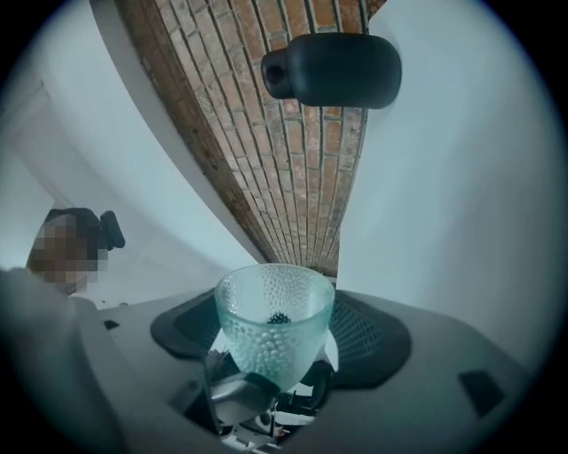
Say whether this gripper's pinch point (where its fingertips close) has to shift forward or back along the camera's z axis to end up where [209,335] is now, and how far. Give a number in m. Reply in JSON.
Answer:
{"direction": "back", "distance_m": 0.042}

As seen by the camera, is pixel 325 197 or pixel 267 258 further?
pixel 267 258

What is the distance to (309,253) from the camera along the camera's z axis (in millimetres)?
1134

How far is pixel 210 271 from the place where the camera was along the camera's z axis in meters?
2.824

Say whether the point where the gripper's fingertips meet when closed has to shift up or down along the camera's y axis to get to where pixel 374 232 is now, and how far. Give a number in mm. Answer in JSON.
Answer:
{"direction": "up", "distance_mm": 39}

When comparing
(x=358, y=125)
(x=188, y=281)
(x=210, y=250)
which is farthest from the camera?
(x=188, y=281)

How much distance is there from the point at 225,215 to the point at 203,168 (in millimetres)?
309

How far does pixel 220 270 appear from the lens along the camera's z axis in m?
2.845

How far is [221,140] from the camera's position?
45.5 cm

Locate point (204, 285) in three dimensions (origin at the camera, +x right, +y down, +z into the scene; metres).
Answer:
(-1.700, 1.328, 2.650)

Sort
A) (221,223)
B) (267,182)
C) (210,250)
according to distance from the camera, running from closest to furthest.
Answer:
(267,182)
(221,223)
(210,250)

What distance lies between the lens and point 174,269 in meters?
1.927

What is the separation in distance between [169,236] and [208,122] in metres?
2.011

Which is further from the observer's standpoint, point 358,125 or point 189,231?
point 189,231

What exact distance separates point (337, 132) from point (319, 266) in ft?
4.136

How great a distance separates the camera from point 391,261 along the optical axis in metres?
0.164

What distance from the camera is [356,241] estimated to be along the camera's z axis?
376 millimetres

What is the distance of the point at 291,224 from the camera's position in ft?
2.744

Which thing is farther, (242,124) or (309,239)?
(309,239)

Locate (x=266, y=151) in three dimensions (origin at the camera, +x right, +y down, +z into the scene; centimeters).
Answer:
(-5.0, -28.0, 45.9)

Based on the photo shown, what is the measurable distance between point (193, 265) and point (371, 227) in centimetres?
293.8

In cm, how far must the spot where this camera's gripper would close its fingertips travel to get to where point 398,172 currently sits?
23.6

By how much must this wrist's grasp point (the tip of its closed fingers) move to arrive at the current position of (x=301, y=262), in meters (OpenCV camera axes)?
(0.234, 0.330, 1.288)

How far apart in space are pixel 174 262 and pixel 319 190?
254.2cm

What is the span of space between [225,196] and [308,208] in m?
0.490

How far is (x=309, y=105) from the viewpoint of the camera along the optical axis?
19.1 centimetres

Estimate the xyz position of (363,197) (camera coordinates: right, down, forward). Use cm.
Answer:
(23.9, -8.3, 34.3)
